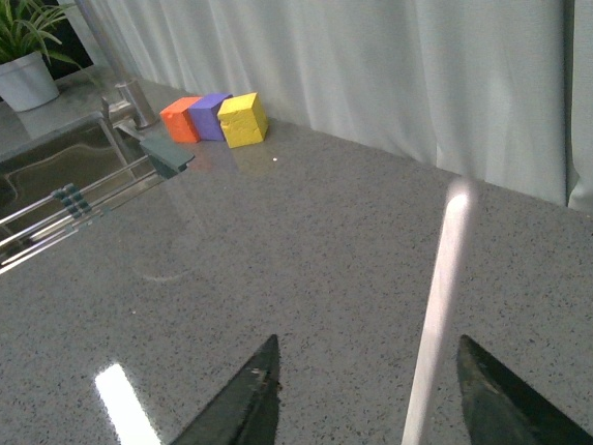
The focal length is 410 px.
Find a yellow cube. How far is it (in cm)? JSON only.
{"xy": [242, 118], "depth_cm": 67.2}
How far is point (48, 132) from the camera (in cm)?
101.3
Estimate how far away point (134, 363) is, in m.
0.383
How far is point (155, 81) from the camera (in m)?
1.191
